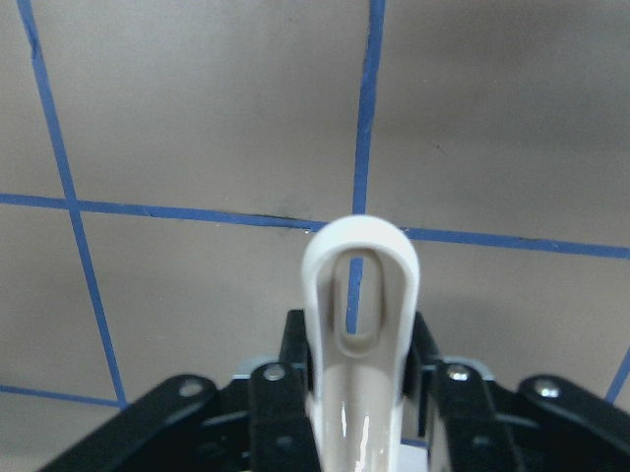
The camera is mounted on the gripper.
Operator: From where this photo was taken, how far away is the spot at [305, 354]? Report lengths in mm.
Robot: 127
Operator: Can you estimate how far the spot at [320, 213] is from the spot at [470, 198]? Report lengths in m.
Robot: 0.112
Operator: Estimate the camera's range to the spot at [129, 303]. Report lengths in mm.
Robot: 423
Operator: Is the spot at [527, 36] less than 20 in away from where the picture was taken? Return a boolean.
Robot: True
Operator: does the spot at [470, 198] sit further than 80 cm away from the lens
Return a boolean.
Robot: False
